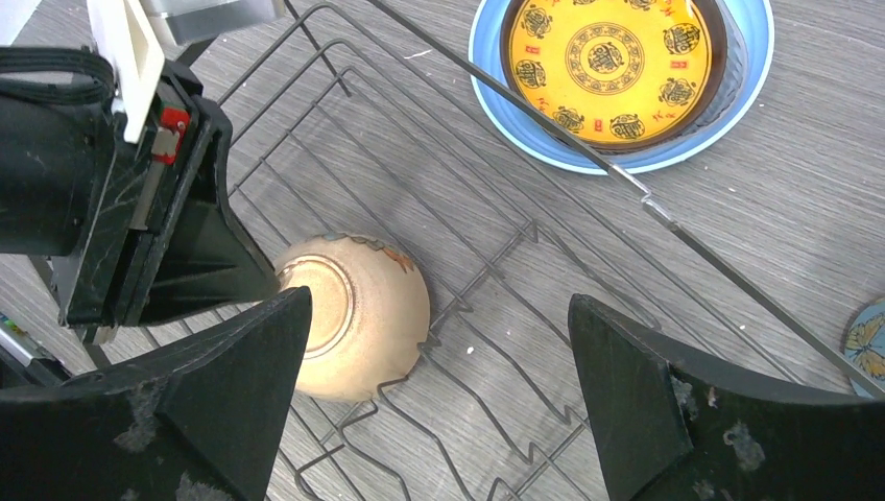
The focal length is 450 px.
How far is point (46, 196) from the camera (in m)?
0.14
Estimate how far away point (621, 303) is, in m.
0.30
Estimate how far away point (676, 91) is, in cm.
30.8
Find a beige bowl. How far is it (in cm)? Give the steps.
Pixel: (369, 324)
Edges: (343, 234), (372, 397)
Size in the image = sqrt((372 - 343)^2 + (397 - 234)^2) = 166 px
True size ≈ 9.8 cm
Distance = focal length * true size / size in the image = 450 * 9.8 / 166 = 26.6 cm
